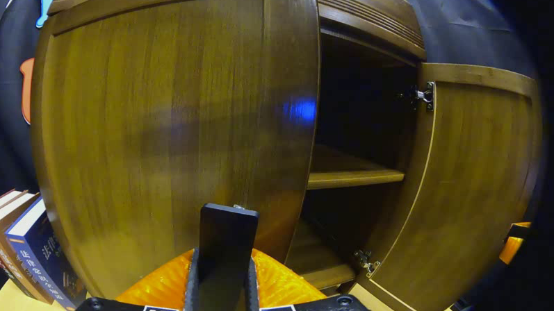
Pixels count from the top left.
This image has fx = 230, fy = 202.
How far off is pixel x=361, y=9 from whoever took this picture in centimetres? ~23.0 cm
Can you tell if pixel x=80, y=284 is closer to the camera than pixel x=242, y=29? no
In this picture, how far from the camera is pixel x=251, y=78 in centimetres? ~13.5 cm
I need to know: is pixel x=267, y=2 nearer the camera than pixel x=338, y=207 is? yes
